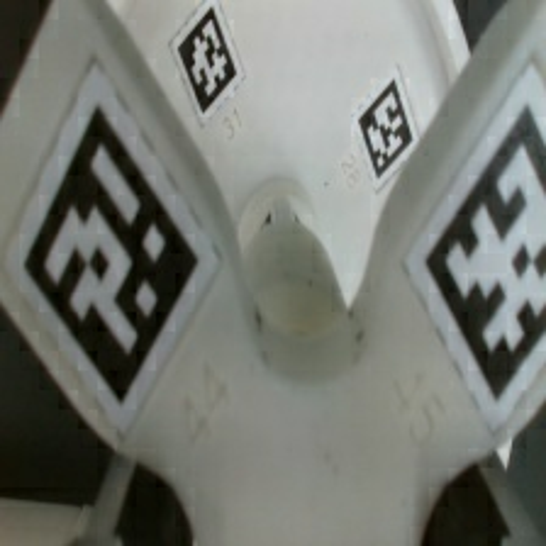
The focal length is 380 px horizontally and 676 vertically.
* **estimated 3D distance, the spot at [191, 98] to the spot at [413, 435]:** 5.7 inches.
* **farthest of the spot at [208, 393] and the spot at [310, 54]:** The spot at [310, 54].
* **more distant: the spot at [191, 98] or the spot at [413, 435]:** The spot at [191, 98].
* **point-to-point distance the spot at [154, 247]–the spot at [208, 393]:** 0.7 inches.
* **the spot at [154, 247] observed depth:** 2.4 inches.
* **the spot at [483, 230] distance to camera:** 2.3 inches.
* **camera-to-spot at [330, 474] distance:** 2.8 inches.
